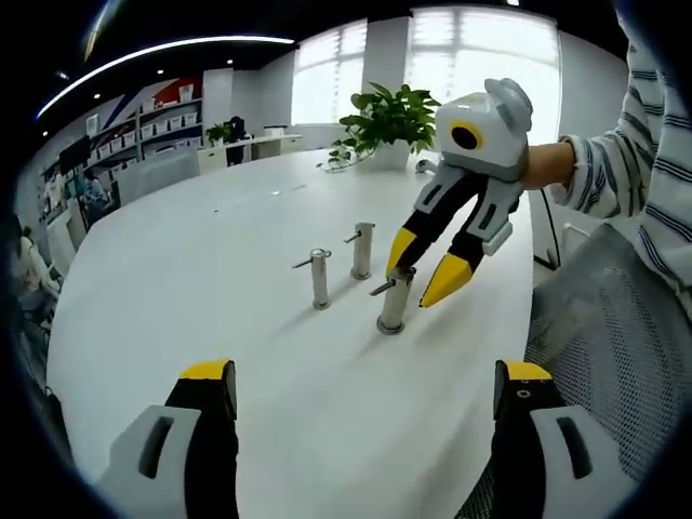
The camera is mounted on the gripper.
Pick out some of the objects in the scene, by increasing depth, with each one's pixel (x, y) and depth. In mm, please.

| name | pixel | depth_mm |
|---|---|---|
| silver metal cylinder | [318, 256] | 197 |
| silver metal cylinder | [390, 321] | 204 |
| silver metal cylinder | [362, 244] | 251 |
| green potted plant | [389, 127] | 700 |
| green potted plant | [215, 134] | 2297 |

